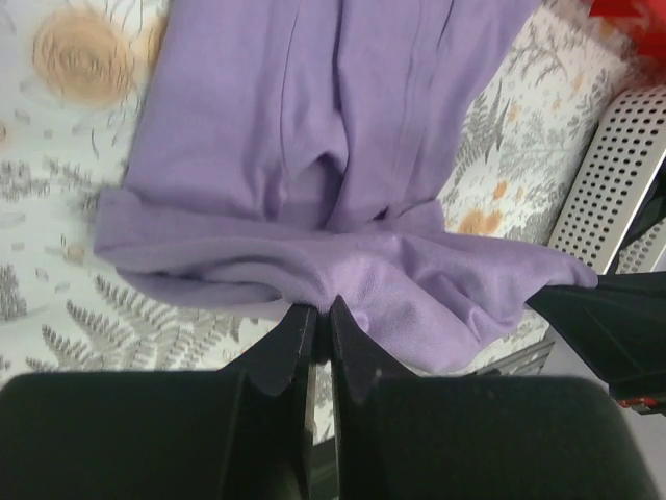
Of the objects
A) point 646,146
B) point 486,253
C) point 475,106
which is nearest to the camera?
point 486,253

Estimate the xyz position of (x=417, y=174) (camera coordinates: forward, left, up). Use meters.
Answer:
(0.324, -0.074, 0.063)

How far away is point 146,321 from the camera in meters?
0.25

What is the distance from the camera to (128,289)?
237 mm

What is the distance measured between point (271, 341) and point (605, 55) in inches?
21.04

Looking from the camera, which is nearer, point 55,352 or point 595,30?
point 55,352

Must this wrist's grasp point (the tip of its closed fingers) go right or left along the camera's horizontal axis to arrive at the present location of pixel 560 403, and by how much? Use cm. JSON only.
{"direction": "right", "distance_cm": 2.0}

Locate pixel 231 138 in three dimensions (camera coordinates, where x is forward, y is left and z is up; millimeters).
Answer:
(228, 52, 65)

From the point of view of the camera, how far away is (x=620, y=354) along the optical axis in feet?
0.78

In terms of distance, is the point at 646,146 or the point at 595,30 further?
the point at 646,146

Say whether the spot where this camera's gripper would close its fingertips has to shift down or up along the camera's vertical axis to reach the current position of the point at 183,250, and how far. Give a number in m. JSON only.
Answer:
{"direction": "up", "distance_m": 0.019}

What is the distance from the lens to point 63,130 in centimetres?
18.6

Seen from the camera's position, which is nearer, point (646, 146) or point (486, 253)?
point (486, 253)

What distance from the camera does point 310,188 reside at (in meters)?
0.27

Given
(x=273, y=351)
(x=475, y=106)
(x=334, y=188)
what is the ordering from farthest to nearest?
(x=475, y=106) → (x=334, y=188) → (x=273, y=351)

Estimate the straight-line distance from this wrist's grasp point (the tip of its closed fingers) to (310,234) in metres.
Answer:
0.10

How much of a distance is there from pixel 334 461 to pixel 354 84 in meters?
0.41

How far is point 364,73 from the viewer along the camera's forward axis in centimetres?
25.6

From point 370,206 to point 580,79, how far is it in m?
0.32

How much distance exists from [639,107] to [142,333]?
22.13 inches

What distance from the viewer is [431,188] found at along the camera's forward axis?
33.9cm

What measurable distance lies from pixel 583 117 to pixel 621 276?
329 mm

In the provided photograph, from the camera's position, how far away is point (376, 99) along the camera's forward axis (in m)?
0.27

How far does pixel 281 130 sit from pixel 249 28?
0.06 meters

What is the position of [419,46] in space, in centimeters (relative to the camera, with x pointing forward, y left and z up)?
(27.4, -6.4, 14.0)

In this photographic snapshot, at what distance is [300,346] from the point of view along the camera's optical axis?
0.301 ft

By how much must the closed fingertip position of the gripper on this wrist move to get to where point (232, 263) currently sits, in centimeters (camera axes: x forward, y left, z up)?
(3.2, 4.0, 1.4)
